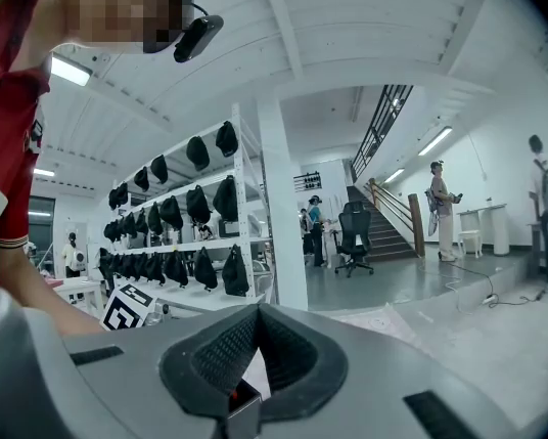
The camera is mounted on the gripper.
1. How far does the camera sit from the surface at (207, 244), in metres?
0.923 m
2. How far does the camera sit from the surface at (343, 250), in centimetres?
241.1 cm
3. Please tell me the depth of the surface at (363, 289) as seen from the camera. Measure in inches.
66.7 in
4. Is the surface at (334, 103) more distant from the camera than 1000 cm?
no
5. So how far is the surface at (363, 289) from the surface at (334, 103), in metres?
5.790 m
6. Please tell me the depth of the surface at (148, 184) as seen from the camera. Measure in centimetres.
118.2 cm
